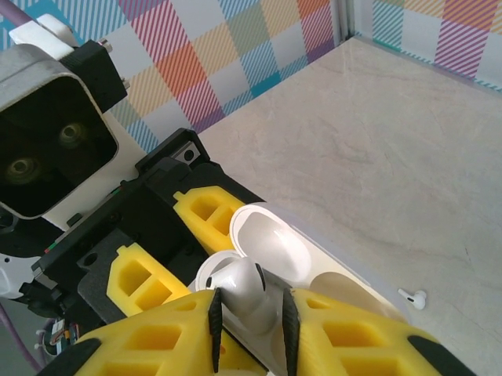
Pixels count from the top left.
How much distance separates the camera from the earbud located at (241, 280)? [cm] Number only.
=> 8.6
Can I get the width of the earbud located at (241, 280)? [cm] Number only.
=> 1.3
